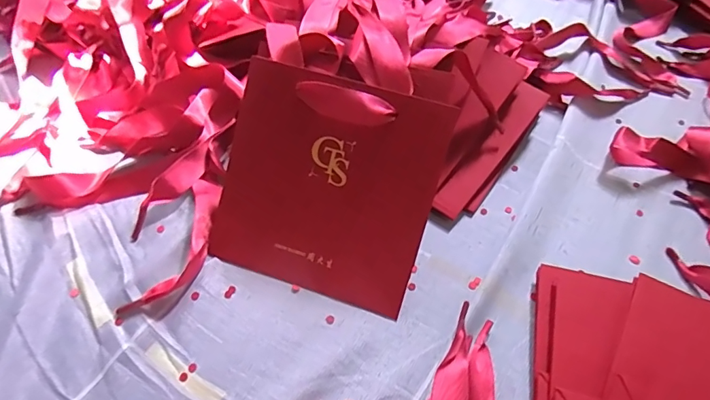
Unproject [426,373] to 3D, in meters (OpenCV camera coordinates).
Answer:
(0.043, 0.106, 0.284)

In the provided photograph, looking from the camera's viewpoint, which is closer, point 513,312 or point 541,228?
point 513,312

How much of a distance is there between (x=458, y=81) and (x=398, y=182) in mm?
109

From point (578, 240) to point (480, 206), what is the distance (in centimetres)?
7.4

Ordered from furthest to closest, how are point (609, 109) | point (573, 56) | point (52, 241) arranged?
point (573, 56), point (609, 109), point (52, 241)

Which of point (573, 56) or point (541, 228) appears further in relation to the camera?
point (573, 56)

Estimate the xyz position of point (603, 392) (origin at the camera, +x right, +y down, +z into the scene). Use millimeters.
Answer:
(135, 105, 254)

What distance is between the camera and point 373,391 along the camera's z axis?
275mm

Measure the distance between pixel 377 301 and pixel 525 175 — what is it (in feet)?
0.554

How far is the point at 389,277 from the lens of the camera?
0.304 meters

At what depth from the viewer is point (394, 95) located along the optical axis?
288 millimetres

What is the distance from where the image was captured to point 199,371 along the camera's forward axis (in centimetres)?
28.2

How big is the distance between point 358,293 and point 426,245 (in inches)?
2.52

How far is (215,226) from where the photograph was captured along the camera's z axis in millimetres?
325

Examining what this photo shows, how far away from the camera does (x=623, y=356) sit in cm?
26.2

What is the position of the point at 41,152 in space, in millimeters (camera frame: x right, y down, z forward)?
(-248, -38, 370)

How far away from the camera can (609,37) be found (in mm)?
485

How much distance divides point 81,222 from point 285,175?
0.155m

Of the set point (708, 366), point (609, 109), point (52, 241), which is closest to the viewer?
point (708, 366)

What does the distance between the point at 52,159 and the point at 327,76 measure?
0.236m

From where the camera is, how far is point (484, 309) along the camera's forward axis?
0.300m

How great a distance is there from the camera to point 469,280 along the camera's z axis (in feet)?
1.051

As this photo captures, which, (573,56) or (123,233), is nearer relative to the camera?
(123,233)
